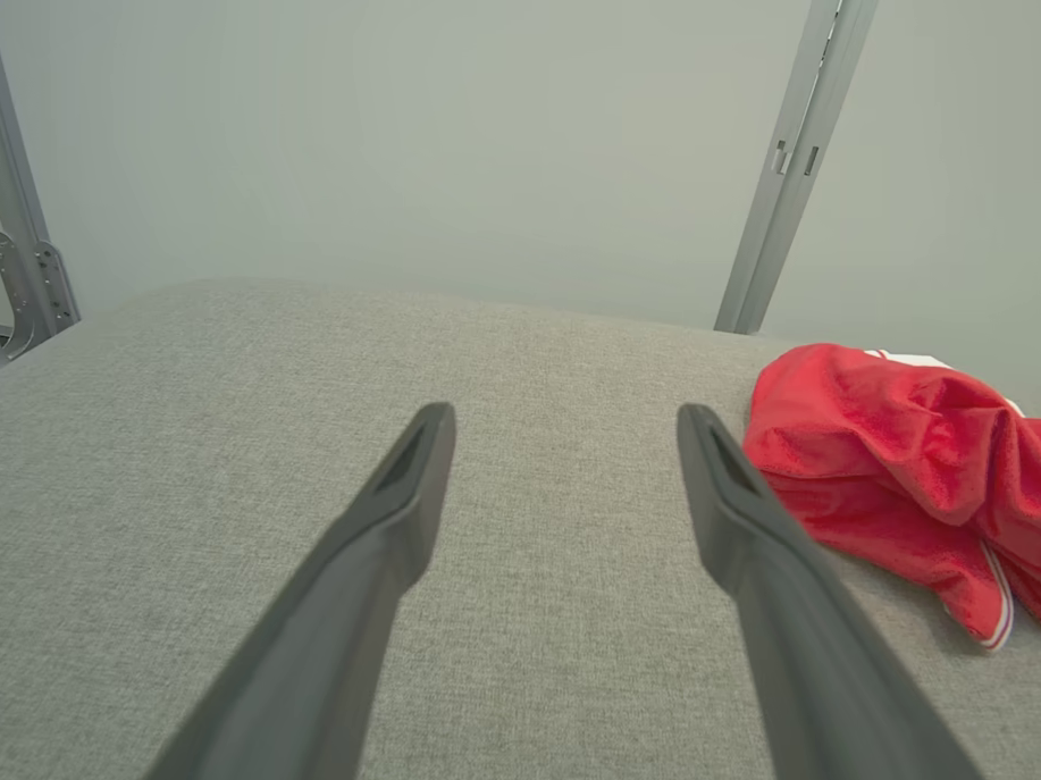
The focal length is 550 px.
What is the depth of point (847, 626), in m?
0.07
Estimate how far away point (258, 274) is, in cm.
70.5
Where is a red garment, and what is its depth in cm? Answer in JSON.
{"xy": [990, 501], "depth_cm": 21.4}
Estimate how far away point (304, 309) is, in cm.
39.4
